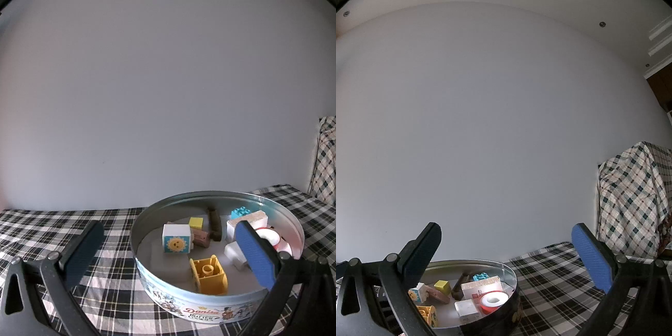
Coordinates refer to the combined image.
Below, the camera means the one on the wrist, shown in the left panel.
The yellow brick at (x=210, y=275) lies at a distance from the surface at (x=278, y=180) of about 49.8 cm.
Of the yellow brick at (x=210, y=275) and the small yellow cube at (x=196, y=223), the one farther from the camera is the small yellow cube.
The distance between the lens and the light-blue brick at (x=241, y=213) is 26.3 cm.
Depth comparison of the white sun-face block at (x=177, y=238) and the surface at (x=191, y=114): the farther is the surface at (x=191, y=114).
Looking through the camera, the surface at (x=285, y=151) is about 45.9 cm away.
From the camera's viewpoint, the closer of the surface at (x=278, y=180) and the surface at (x=163, y=256) is the surface at (x=163, y=256).
The vector from the light-blue brick at (x=241, y=213) to the white sun-face block at (x=177, y=238) has a length of 14.1 cm.
